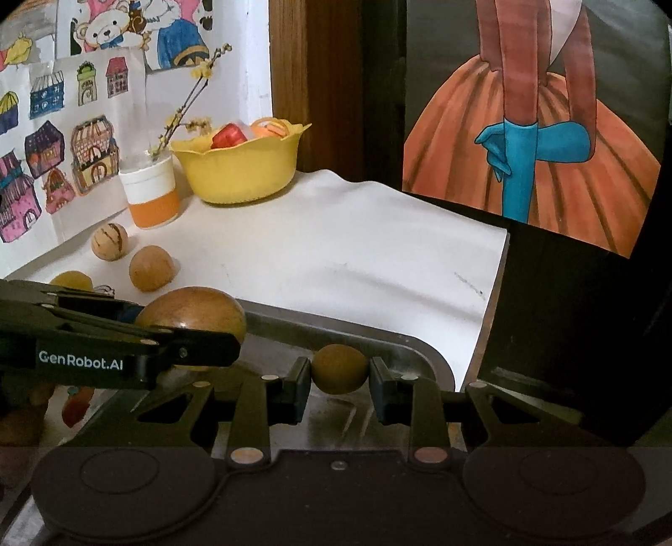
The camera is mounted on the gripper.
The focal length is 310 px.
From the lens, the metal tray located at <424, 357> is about 7.3 in away.
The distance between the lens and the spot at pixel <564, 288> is 24.6 in.
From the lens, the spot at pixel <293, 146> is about 16.1 in away.
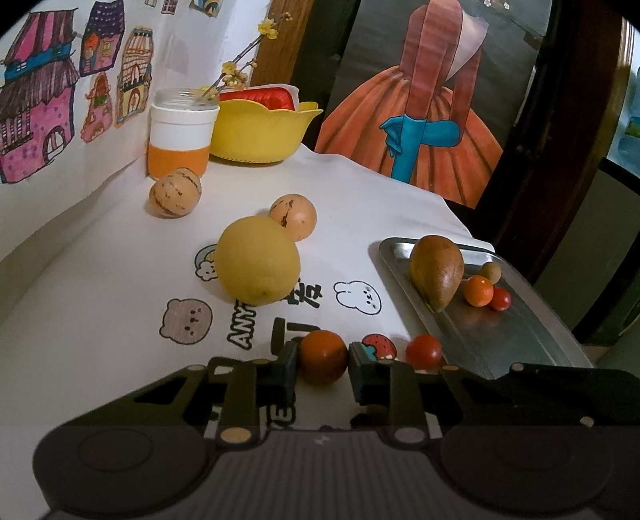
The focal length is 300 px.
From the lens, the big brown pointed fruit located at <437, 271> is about 9.1 in away.
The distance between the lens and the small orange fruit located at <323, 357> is 5.4 in.
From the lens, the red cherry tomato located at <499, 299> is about 10.3 in away.
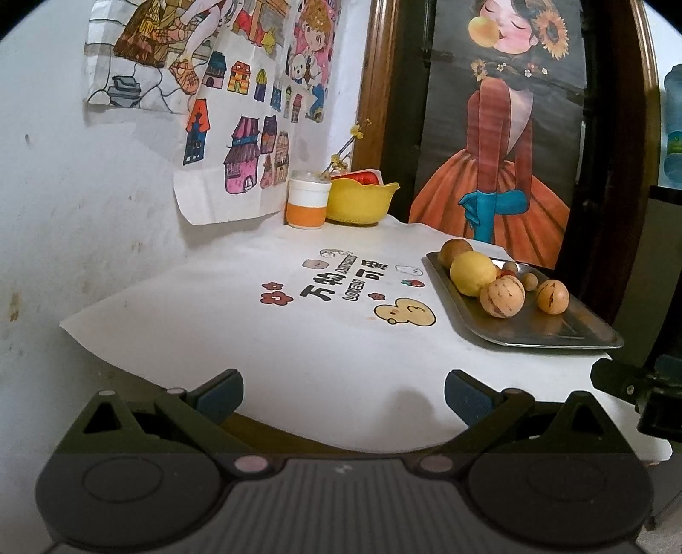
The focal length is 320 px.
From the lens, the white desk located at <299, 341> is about 9.1 in away.
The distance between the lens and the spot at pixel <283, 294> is 12.1 in.
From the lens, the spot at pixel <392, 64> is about 27.2 in away.
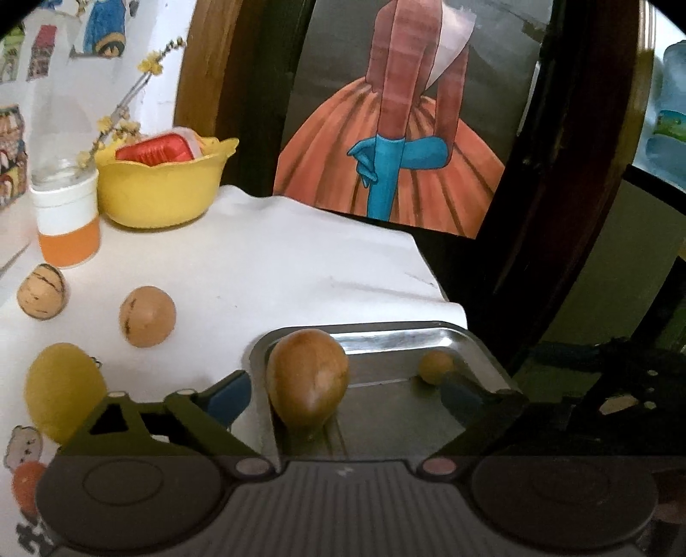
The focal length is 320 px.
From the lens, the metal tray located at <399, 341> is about 10.7 in away.
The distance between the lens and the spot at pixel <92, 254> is 10.6 in.
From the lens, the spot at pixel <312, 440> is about 7.2 in away.
